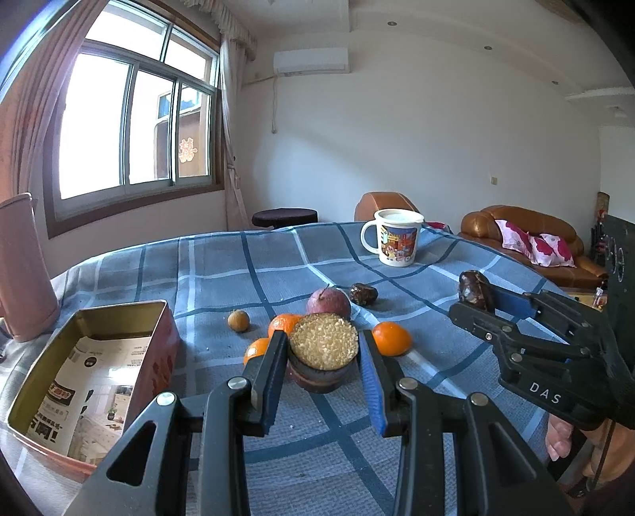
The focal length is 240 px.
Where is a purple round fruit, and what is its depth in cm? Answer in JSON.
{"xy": [329, 301], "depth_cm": 24.4}
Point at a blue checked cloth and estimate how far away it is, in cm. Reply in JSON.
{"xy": [317, 428], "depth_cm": 15.2}
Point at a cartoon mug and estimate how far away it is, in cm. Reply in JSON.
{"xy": [397, 242], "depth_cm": 43.6}
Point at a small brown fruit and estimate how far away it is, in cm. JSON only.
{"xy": [239, 319], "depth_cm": 25.7}
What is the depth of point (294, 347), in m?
0.107
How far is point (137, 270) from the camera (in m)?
0.349
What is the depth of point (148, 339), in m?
0.226
